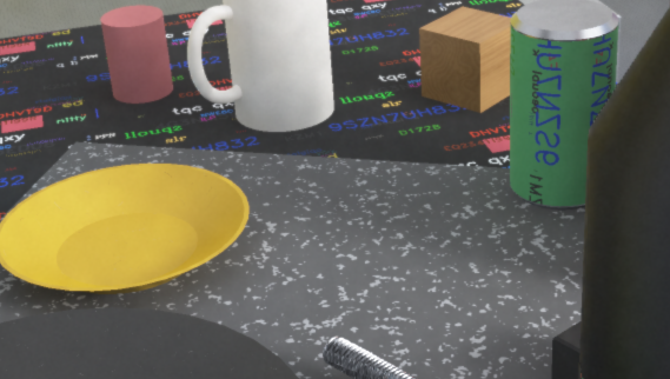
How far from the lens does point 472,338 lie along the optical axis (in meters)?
0.66

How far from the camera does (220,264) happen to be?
0.74 metres

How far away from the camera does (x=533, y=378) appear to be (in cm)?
62.2

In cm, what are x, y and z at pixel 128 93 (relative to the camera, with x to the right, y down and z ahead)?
(-16.2, -7.5, 96.0)

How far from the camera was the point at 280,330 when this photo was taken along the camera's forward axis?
2.216 ft

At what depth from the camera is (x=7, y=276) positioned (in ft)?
2.45

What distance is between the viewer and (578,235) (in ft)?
2.43

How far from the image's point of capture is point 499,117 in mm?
898

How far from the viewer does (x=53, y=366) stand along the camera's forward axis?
0.65 meters

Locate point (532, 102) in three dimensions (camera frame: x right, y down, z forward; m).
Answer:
(0.122, -0.053, 0.740)

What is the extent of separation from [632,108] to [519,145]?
0.44 m

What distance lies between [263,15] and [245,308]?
0.819 feet

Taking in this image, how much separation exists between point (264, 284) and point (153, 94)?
0.967 feet

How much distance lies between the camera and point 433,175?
823mm

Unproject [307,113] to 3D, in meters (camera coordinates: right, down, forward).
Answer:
(-0.020, -0.056, 0.899)
